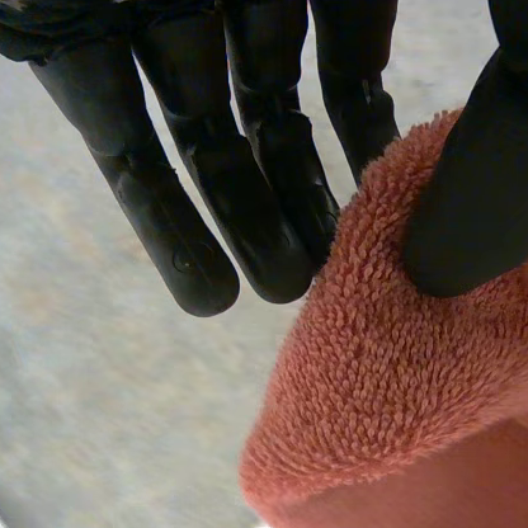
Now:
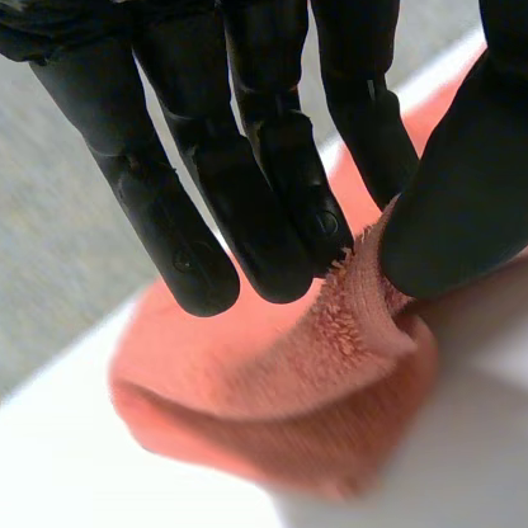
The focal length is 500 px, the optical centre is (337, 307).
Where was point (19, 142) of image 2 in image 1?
[217, 368]
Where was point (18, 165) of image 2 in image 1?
[212, 387]
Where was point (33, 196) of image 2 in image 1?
[219, 412]
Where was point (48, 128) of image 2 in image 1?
[241, 357]
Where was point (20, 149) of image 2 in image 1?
[217, 373]
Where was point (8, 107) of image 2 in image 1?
[214, 340]
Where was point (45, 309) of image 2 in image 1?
[210, 511]
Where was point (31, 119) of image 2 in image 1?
[229, 350]
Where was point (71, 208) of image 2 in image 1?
[247, 424]
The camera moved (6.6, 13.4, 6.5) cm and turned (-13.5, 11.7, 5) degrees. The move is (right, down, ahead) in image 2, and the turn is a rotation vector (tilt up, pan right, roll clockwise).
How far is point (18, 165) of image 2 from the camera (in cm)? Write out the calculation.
In image 1: (212, 387)
Lens distortion: small
Corrected for the turn = (212, 387) rotated by (13.5, -11.7, -5) degrees = (101, 286)
Parallax in y = 286 - 165 = 121 px
Pixels from centre = 286 - 307 = -21 px
Depth = (focal length * move down - pixels from centre * move ahead) / parallax = (500 * 13.4 - (-21) * 6.5) / 121 = (6700 - (-136.5)) / 121 = 6836.5 / 121 = 56.5 cm
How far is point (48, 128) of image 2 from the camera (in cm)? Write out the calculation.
In image 1: (241, 357)
Lens distortion: small
Corrected for the turn = (241, 357) rotated by (13.5, -11.7, -5) degrees = (128, 251)
Parallax in y = 251 - 128 = 123 px
Pixels from centre = 251 - 307 = -56 px
Depth = (focal length * move down - pixels from centre * move ahead) / parallax = (500 * 13.4 - (-56) * 6.5) / 123 = (6700 - (-364)) / 123 = 7064 / 123 = 57.4 cm
